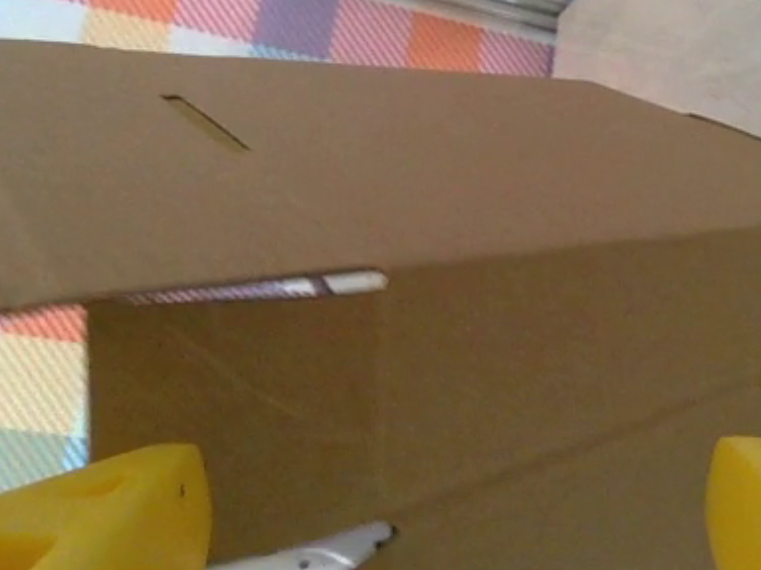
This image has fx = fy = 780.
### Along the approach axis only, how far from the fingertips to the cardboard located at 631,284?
Still 5.5cm.

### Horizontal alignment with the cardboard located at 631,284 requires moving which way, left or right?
Pretty sure it's right.

